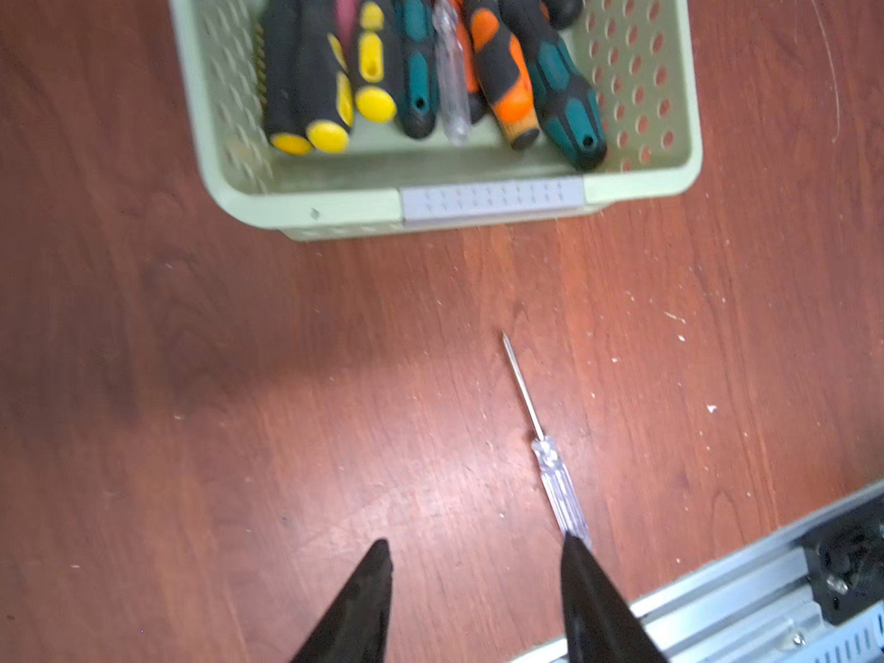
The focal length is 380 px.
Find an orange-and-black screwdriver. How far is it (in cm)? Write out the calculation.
Pixel: (497, 50)
Edges: (476, 73), (524, 60)
Span in the image = sqrt((524 - 476)**2 + (73 - 60)**2) = 50 px
Actual span ~ 2.7 cm
Depth = focal length * actual span / span in the image = 380 * 2.7 / 50 = 20.5 cm
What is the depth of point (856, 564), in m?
0.299
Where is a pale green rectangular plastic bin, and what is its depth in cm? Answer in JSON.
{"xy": [635, 62], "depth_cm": 21.5}
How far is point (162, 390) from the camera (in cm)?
19.9
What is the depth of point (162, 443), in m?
0.199
